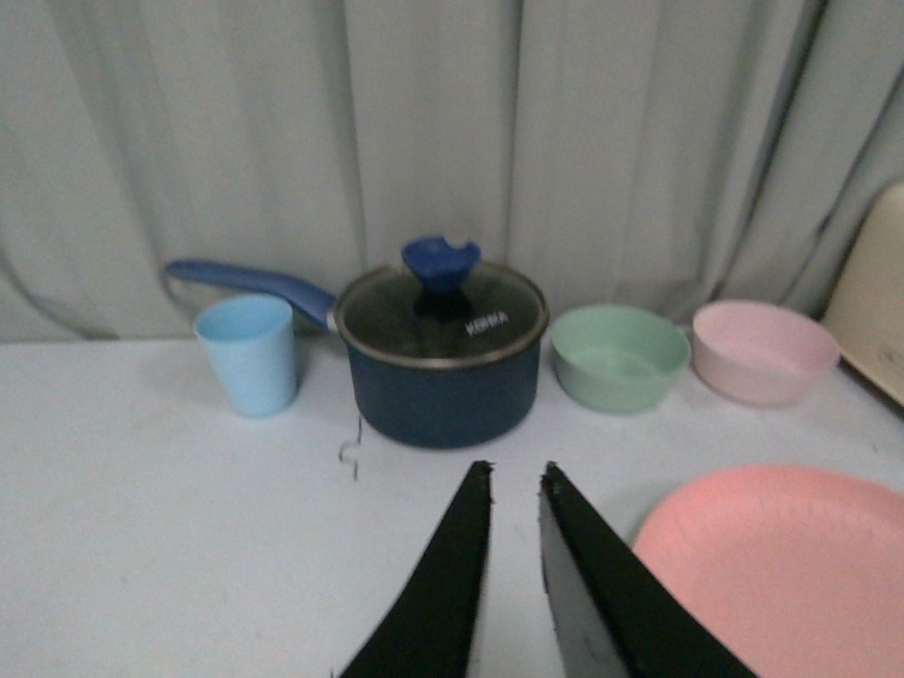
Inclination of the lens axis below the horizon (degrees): 32°
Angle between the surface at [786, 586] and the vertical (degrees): 90°
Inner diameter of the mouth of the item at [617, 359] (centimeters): 11 cm
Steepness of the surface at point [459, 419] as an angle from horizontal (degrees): 84°
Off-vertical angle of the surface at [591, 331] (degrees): 24°
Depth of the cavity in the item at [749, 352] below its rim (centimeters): 4 cm
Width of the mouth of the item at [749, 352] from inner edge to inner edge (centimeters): 11 cm
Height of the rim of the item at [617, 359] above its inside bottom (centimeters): 4 cm
